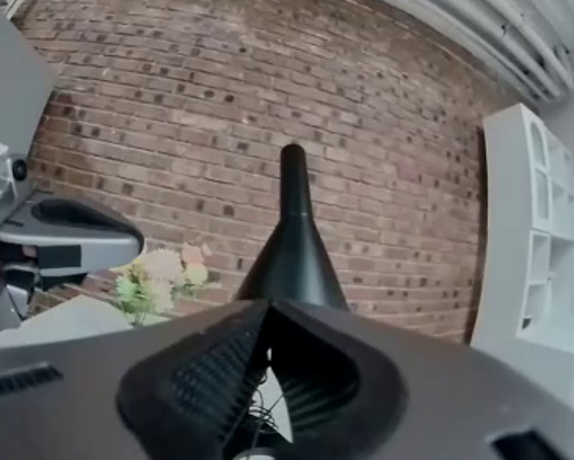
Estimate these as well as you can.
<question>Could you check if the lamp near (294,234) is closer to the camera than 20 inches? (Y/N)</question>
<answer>Y</answer>
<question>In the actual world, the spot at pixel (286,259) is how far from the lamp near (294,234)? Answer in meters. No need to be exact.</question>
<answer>about 0.04 meters</answer>
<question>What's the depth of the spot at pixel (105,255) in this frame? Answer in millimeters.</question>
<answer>about 158 millimeters</answer>
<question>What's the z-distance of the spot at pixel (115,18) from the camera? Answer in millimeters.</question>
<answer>about 614 millimeters</answer>
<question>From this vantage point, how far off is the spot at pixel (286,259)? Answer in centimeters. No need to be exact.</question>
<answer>about 28 centimeters</answer>
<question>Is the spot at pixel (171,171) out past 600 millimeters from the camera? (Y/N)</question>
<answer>Y</answer>
